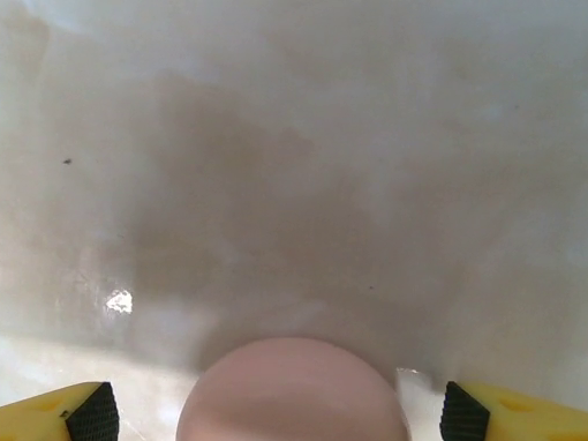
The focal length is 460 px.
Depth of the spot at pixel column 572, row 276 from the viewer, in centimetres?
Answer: That's 9.1 cm.
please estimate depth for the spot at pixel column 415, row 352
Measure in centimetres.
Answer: Estimated at 9.8 cm.
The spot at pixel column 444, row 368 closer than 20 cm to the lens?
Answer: Yes.
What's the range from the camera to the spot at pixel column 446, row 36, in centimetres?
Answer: That's 8.2 cm.
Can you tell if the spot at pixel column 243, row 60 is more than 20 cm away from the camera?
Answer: No.
